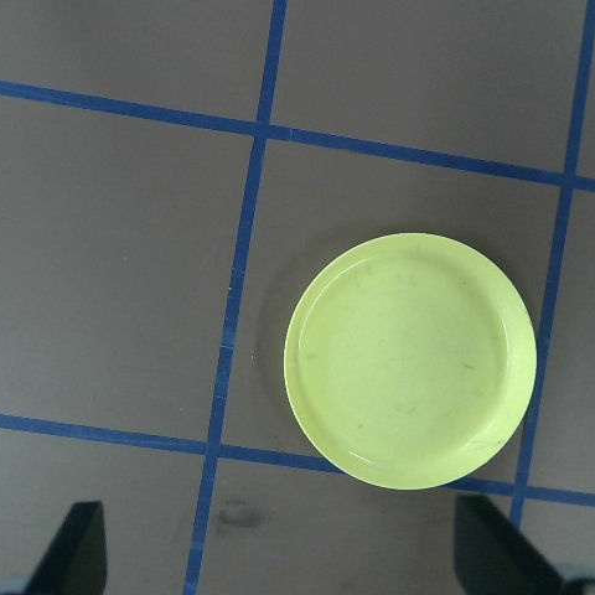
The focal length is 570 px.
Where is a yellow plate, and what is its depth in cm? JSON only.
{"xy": [410, 360], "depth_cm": 42.5}
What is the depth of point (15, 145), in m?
0.409
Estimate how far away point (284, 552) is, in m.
0.428
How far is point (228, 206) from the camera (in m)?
0.418
